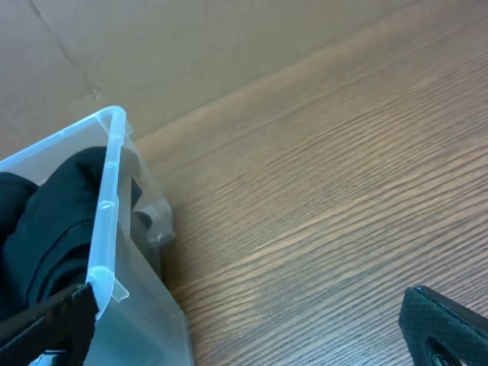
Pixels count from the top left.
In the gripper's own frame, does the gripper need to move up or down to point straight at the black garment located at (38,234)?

In the end effector's frame, pointing straight at the black garment located at (38,234) requires the gripper to move down.

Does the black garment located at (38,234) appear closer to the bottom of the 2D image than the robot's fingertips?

No.

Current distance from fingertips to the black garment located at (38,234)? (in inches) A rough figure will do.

The fingertips are 7 in from the black garment located at (38,234).

